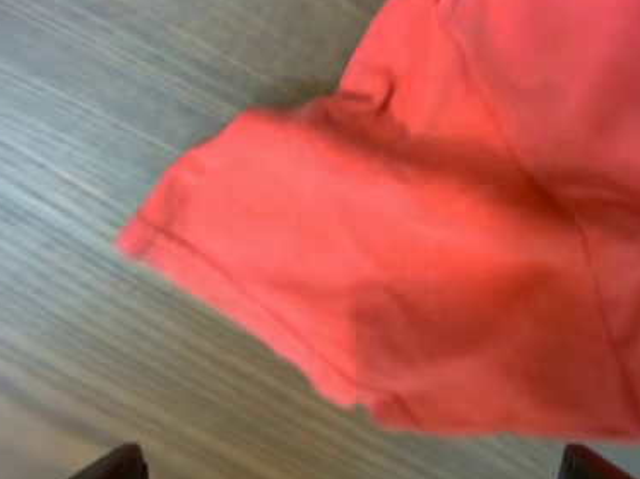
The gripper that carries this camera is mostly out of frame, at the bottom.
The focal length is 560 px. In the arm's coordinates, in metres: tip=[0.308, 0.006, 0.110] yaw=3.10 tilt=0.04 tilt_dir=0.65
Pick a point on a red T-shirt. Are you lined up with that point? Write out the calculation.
Red T-shirt: at (555, 240)
Spot straight below the gripper: (367, 219)
Offset right in the image: about 0.067 m
Offset up in the image: about -0.006 m
Image right, in the arm's axes = (cos(yaw), sin(yaw)) = (cos(3.10), sin(3.10)) = (-0.999, 0.042)
Image up, in the arm's axes = (-sin(yaw), cos(yaw)) = (-0.042, -0.999)
Move = offset right * image right + offset up * image up = 0.067 * (-0.999, 0.042) + (-0.006) * (-0.042, -0.999) = (-0.067, 0.009) m
Goal = tip + move = (0.308, 0.006) + (-0.067, 0.009) = (0.241, 0.015) m
Distance to move = sqrt((-0.067)^2 + 0.009^2) = 0.068 m
Lined up (within 0.02 m)? 0.068 >= 0.02, so no
